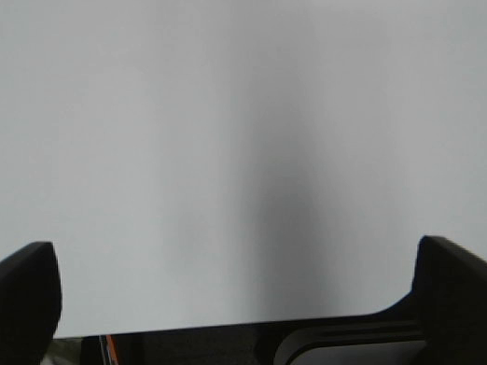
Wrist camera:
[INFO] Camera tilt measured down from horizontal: 86 degrees
